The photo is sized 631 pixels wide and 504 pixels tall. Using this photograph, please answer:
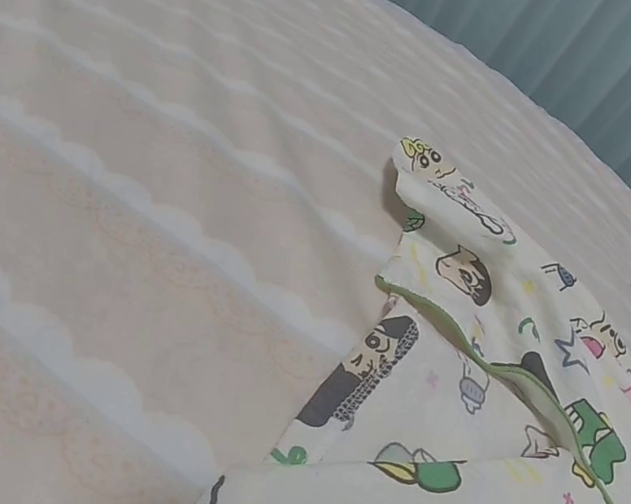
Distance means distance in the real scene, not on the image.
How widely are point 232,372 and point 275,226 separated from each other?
0.278 ft

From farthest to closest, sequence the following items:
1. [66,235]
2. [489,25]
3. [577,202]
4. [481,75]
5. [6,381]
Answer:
[489,25] > [481,75] > [577,202] > [66,235] > [6,381]

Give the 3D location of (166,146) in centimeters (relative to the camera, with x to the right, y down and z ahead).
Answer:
(-7.6, -5.6, 21.0)

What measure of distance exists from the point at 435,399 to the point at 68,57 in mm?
283

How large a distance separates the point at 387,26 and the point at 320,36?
1.095 feet

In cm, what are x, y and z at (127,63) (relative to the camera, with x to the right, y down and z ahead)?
(-11.9, -12.8, 25.4)

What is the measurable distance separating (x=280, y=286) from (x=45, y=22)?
0.879 feet

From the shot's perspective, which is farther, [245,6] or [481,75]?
[481,75]

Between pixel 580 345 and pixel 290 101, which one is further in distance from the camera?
pixel 290 101

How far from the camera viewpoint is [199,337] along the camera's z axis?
0.14m

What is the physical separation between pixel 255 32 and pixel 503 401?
388 millimetres

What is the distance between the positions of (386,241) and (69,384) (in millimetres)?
179

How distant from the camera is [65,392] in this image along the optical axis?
10.7cm

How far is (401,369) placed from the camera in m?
0.17

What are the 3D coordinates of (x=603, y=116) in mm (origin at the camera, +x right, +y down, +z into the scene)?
(961, -473, 1282)

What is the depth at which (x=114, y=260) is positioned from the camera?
0.15 m

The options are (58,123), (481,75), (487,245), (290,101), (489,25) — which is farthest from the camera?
(489,25)

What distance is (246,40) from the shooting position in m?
0.37

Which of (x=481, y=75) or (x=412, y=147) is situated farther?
(x=481, y=75)

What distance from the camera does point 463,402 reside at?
171 mm

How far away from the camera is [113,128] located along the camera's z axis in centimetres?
20.1

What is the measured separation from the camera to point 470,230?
0.24 metres

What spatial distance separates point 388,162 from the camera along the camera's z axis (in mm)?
317
